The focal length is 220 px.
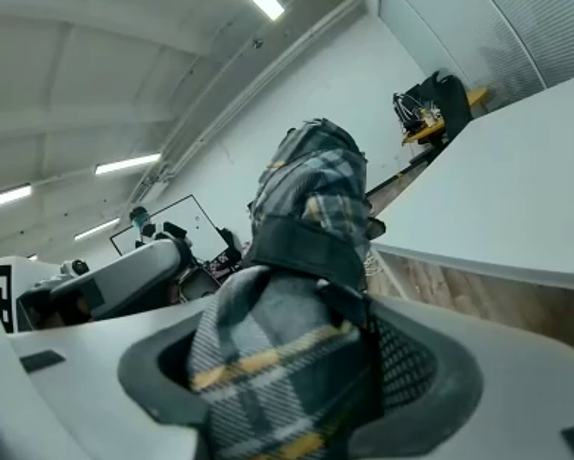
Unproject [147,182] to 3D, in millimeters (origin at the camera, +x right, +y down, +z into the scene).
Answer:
(-3081, -935, 4451)

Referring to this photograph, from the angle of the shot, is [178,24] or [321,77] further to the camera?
[321,77]

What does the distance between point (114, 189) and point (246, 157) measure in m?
3.14

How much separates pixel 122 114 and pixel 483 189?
440.9 centimetres

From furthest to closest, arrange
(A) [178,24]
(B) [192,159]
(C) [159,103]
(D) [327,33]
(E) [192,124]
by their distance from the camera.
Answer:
(B) [192,159]
(E) [192,124]
(C) [159,103]
(D) [327,33]
(A) [178,24]

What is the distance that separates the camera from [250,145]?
13.188ft

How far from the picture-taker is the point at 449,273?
122.4 centimetres

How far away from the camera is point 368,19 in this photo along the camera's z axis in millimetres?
2345

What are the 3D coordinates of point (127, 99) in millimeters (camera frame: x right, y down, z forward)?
(-2684, -1978, 2834)

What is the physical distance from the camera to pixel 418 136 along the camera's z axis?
155.2 centimetres

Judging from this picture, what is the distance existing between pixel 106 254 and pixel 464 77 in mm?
7336

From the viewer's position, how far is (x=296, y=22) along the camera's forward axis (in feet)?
8.69

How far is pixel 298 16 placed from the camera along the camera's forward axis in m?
2.56

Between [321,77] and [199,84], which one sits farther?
[199,84]

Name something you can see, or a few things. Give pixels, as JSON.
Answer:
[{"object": "umbrella", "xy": [299, 238]}]

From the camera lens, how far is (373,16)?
2.30m

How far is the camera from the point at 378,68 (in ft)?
8.70

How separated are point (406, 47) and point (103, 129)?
499.0 cm
